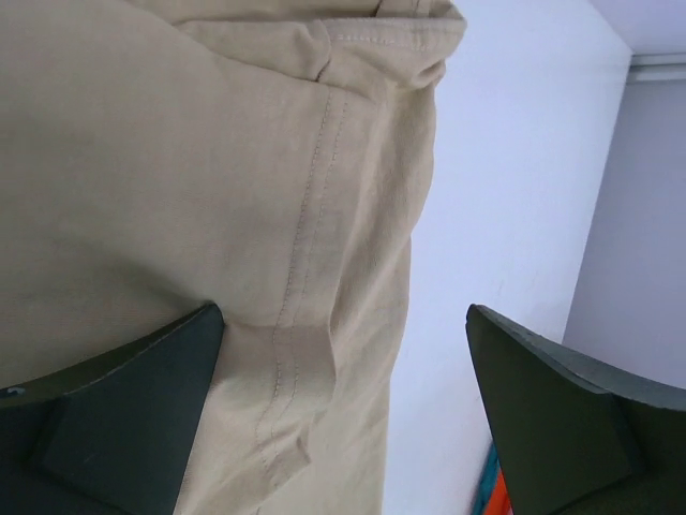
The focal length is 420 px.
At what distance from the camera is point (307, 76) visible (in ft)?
0.474

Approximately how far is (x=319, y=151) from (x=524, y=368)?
0.100 metres

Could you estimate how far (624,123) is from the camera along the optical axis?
539mm

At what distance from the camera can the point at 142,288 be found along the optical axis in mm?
122

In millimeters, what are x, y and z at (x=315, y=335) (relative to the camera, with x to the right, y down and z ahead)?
(-9, 28, 171)

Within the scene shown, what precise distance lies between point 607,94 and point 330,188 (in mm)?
443

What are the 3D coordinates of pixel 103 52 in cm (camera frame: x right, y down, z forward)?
(-5.7, -5.3, 10.1)

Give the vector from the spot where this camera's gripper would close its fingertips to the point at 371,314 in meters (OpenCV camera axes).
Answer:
(0.018, 0.006, 0.059)

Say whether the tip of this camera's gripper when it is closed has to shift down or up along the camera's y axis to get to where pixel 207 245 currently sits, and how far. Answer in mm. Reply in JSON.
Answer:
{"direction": "up", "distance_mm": 24}

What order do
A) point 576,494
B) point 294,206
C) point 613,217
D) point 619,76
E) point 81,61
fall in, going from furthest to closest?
point 613,217, point 619,76, point 294,206, point 81,61, point 576,494

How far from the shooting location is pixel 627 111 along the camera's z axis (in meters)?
0.533

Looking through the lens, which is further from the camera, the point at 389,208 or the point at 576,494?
the point at 389,208

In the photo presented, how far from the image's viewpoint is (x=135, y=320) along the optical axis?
12.3 centimetres

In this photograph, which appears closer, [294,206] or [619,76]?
[294,206]

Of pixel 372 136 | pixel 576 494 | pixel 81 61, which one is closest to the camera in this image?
pixel 576 494

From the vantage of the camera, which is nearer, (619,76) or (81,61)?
(81,61)

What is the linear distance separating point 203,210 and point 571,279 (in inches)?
20.64

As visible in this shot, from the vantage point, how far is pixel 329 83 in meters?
0.152

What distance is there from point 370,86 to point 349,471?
0.198 metres

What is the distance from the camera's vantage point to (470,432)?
38.1 cm

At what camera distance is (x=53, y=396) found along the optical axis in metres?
0.070

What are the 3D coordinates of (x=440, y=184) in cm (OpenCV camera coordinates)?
(5.8, -4.7, 23.6)

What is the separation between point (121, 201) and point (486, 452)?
443mm

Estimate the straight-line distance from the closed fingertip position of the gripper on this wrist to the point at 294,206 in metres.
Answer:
0.042

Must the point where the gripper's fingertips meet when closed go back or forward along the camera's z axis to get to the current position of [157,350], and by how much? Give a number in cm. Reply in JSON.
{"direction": "back", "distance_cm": 4.7}

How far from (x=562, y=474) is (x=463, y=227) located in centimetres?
20.2

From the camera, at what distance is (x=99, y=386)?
0.259 feet
